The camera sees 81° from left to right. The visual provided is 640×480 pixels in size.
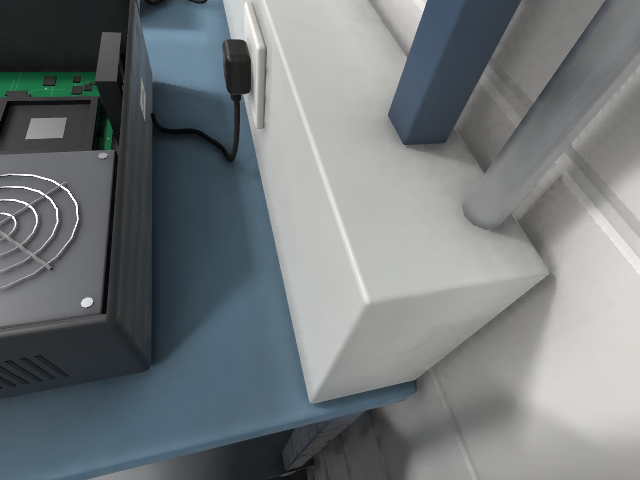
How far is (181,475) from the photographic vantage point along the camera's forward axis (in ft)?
2.710

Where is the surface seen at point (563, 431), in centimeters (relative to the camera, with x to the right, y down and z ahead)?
(12.7, 10.0, 19.5)

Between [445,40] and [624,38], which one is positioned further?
[445,40]

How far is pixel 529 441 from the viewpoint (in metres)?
0.219

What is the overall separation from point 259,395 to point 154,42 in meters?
0.561

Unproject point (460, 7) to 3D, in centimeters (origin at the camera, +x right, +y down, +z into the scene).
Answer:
(6.1, -10.1, 16.2)

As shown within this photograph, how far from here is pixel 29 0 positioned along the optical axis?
16.57 inches

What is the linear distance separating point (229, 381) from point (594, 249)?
0.888ft

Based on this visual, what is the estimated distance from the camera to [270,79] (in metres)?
0.314

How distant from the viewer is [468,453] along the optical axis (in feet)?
0.930

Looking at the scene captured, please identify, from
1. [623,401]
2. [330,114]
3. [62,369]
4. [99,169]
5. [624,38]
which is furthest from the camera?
[99,169]

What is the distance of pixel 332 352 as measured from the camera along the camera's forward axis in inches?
8.64

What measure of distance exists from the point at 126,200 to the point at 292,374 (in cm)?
19.4

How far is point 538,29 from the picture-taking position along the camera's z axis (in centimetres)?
18.3

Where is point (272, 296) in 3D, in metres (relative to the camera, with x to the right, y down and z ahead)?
(-0.046, 0.055, 0.363)

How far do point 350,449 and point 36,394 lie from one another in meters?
0.456

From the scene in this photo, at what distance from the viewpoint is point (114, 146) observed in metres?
0.419

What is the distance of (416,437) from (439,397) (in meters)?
0.078

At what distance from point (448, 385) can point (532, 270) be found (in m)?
0.152

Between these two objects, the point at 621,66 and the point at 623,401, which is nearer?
the point at 621,66

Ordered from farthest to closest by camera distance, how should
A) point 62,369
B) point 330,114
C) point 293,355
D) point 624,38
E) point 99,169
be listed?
point 293,355 > point 99,169 > point 62,369 > point 330,114 > point 624,38

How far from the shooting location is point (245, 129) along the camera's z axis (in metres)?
0.499
